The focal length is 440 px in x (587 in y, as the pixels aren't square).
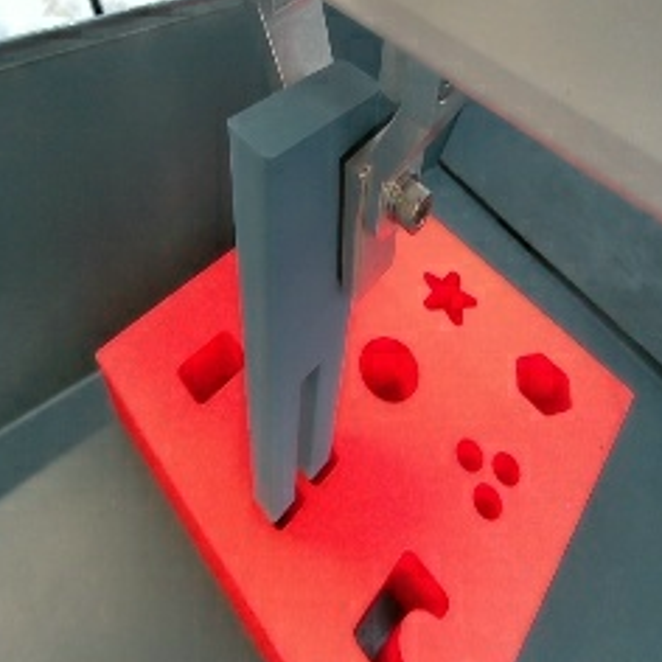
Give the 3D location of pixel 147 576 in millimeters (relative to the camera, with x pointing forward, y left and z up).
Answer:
(233, 100, -100)

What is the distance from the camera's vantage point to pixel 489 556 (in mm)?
212

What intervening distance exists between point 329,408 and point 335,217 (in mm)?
80

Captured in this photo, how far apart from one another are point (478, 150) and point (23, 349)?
0.40 meters

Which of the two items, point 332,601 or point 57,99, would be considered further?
point 57,99

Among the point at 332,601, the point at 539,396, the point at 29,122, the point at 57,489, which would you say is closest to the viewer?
the point at 332,601

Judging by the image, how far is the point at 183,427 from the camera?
22.3 centimetres

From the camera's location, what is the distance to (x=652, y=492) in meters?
0.30

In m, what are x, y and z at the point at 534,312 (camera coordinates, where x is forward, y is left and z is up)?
(0.296, -0.136, 0.009)

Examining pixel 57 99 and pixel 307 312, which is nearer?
pixel 307 312

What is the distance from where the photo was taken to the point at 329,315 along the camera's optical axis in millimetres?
157

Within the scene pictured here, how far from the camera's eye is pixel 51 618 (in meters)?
0.22

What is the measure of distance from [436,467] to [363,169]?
5.82 inches

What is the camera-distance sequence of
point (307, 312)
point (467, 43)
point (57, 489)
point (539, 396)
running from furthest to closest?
point (539, 396) → point (57, 489) → point (307, 312) → point (467, 43)

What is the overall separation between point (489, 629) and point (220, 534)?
0.412ft

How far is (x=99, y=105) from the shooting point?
0.24m

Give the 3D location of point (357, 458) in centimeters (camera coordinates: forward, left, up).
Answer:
(22.8, -1.4, -5.0)

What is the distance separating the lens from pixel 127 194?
10.37 inches

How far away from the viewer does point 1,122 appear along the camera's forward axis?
0.21 m

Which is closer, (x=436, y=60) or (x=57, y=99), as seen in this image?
(x=436, y=60)

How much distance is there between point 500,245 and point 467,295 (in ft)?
0.43

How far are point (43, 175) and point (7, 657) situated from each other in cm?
18.4

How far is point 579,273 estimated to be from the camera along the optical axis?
0.38 meters
